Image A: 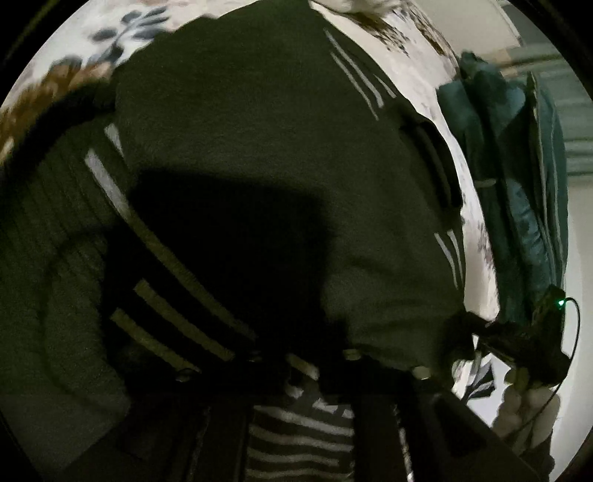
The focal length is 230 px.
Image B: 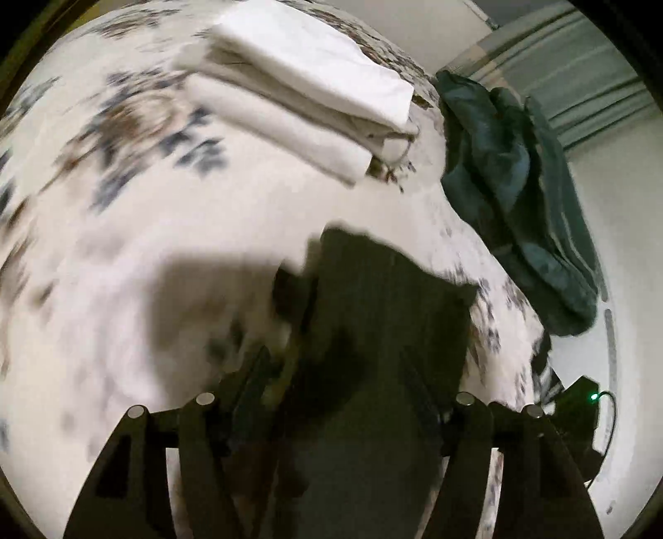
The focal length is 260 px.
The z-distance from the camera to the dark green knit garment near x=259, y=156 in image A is 12cm.
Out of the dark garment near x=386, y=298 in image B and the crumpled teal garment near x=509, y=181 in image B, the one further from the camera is the crumpled teal garment.
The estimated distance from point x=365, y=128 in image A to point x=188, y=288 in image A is 18cm.
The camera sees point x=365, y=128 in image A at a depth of 17cm.
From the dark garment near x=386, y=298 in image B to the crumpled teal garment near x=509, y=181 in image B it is 35cm.
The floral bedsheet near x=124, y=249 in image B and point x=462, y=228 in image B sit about 52cm from each other.
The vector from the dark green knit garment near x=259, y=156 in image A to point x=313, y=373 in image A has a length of 13cm.
